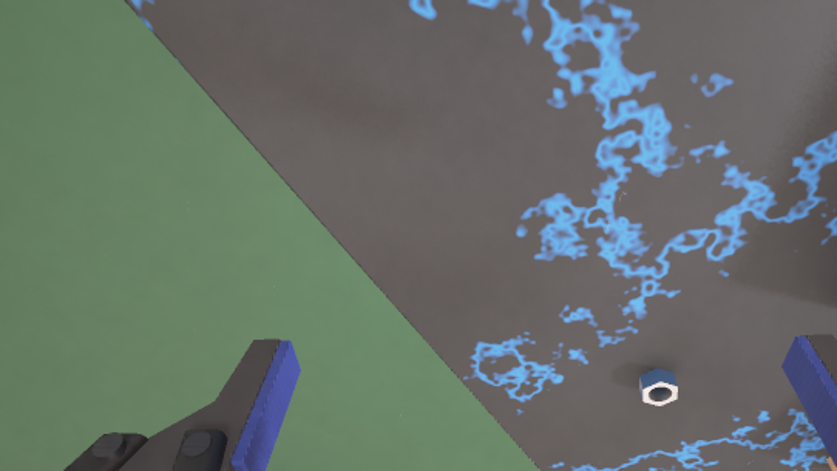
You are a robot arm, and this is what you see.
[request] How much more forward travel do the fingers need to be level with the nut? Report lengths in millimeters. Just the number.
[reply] 52
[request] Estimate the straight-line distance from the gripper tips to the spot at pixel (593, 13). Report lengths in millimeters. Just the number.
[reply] 82
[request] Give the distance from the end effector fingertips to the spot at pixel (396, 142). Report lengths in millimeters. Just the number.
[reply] 73
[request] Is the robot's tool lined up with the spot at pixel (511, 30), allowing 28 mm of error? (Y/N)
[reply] N.
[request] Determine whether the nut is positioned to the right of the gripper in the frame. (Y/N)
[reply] Y.
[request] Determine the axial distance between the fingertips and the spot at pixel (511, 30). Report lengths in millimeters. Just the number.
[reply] 59
